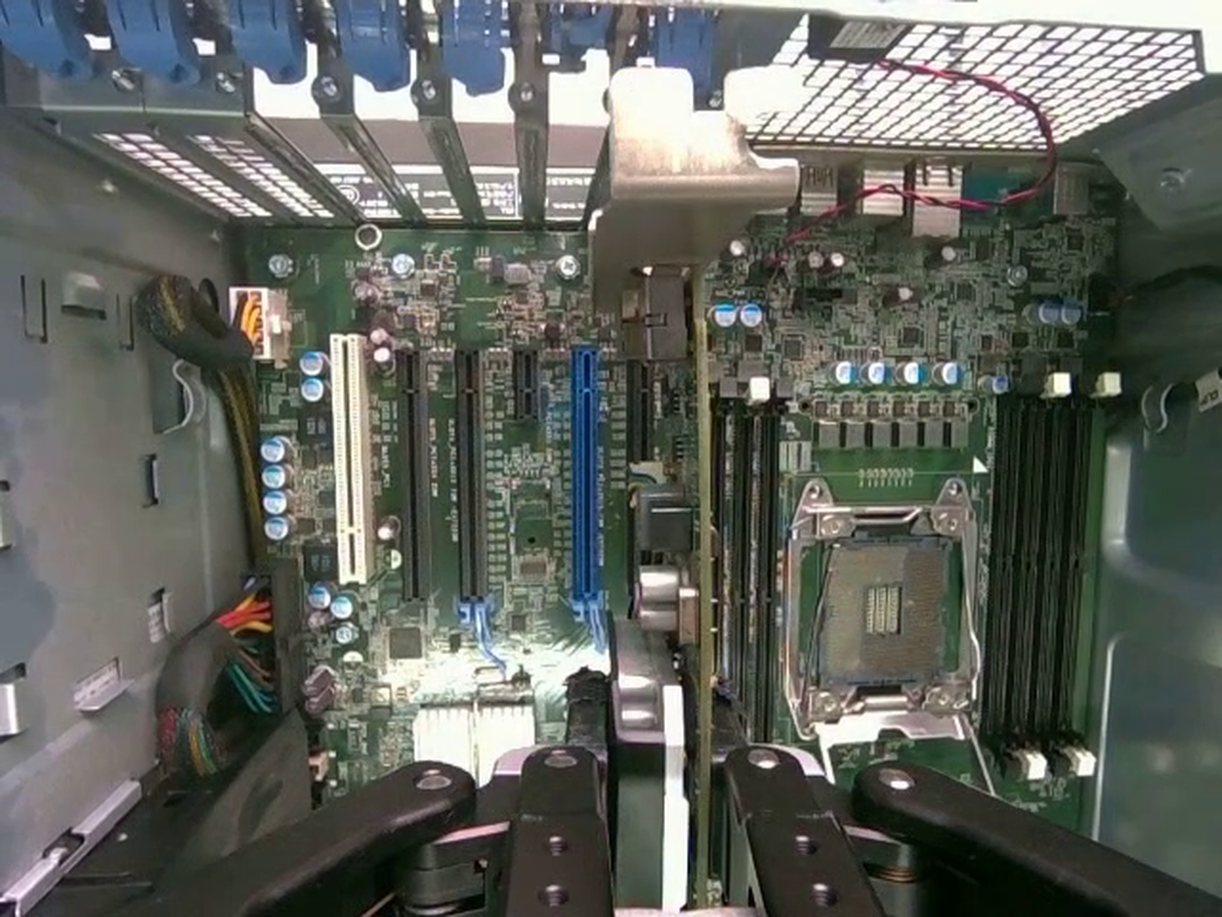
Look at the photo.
width (the CPU socket): 77 mm
viewer distance to the CPU socket: 291 mm
range to the motherboard: 270 mm
